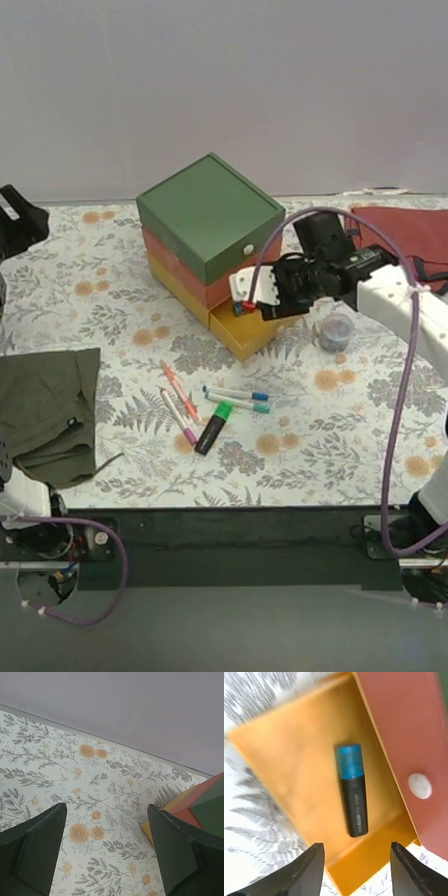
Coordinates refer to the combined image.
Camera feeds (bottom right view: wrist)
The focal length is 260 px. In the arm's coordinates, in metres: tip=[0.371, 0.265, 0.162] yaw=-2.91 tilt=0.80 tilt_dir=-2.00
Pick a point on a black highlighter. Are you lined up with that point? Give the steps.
Black highlighter: at (354, 796)
Going straight down, the gripper lands at: (286, 803)
Offset right in the picture ~ 0.069 m
Offset up in the picture ~ 0.003 m
Picture right, in the arm's axes = (cos(yaw), sin(yaw)) = (cos(-2.91), sin(-2.91)) = (-0.973, -0.230)
Picture up, in the arm's axes = (-sin(yaw), cos(yaw)) = (0.230, -0.973)
Move = offset right * picture right + offset up * picture up = 0.069 * (-0.973, -0.230) + 0.003 * (0.230, -0.973) = (-0.066, -0.019) m
New position = tip + move = (0.371, 0.265) + (-0.066, -0.019) = (0.305, 0.246) m
Length of the move = sqrt((-0.066)**2 + (-0.019)**2) = 0.069 m
Lined up (within 0.02 m)? 0.069 >= 0.02, so no
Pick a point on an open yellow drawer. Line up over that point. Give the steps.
Open yellow drawer: at (283, 763)
Going straight down, the gripper lands at: (286, 803)
Offset right in the picture ~ 0.000 m
Offset up in the picture ~ 0.039 m
Picture right, in the arm's axes = (cos(yaw), sin(yaw)) = (cos(-2.91), sin(-2.91)) = (-0.973, -0.230)
Picture up, in the arm's axes = (-sin(yaw), cos(yaw)) = (0.230, -0.973)
Move = offset right * picture right + offset up * picture up = 0.000 * (-0.973, -0.230) + 0.039 * (0.230, -0.973) = (0.009, -0.038) m
New position = tip + move = (0.371, 0.265) + (0.009, -0.038) = (0.380, 0.227) m
Length of the move = sqrt(0.009**2 + (-0.038)**2) = 0.039 m
Lined up already (within 0.02 m)? 0.039 >= 0.02, so no
